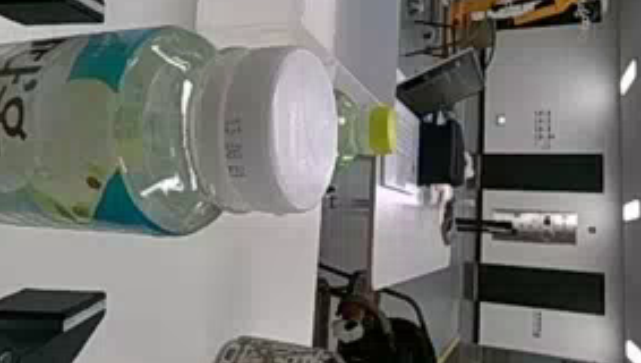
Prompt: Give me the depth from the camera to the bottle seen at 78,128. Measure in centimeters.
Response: 11.2 cm.

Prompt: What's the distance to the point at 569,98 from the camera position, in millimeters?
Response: I'd say 6175 mm.

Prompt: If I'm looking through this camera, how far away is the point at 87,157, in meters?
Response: Around 0.112 m.

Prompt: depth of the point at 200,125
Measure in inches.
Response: About 4.3 in.

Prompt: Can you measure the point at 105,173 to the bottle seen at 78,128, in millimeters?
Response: Roughly 12 mm in a straight line.

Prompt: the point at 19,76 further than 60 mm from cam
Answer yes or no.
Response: Yes

